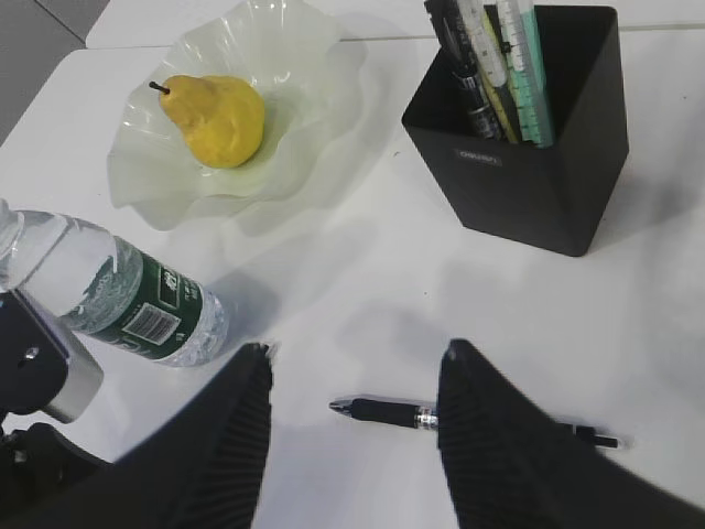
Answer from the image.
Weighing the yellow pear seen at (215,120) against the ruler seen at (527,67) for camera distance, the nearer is the ruler.
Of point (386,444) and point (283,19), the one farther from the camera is point (283,19).
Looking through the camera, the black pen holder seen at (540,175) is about 22.8 cm away.
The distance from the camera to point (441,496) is 26.7 cm.
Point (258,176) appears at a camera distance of 44.0 cm.
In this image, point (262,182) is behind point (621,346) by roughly 17.5 cm.
